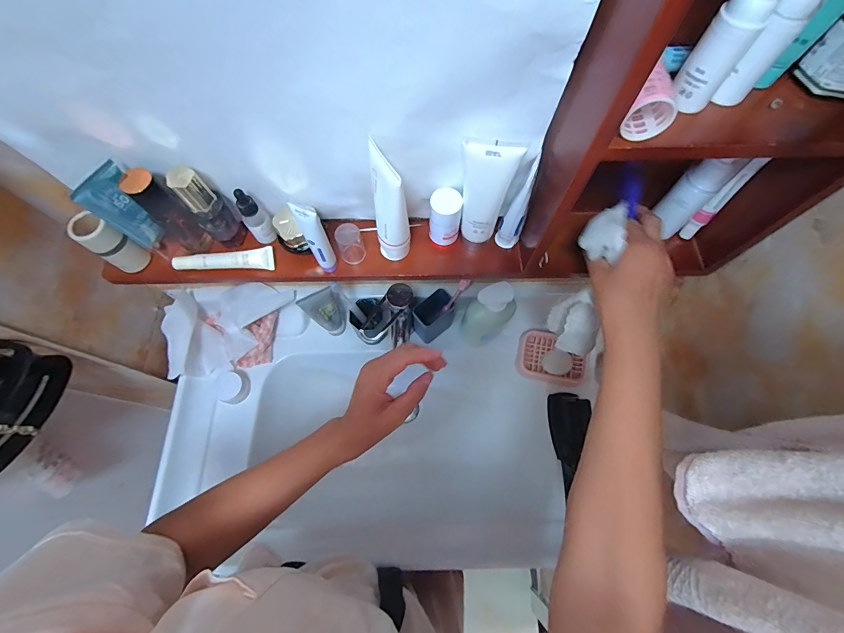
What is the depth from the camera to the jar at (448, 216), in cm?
44.1
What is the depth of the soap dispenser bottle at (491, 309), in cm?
63.3
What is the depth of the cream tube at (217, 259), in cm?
45.8
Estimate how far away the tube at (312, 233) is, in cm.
41.5
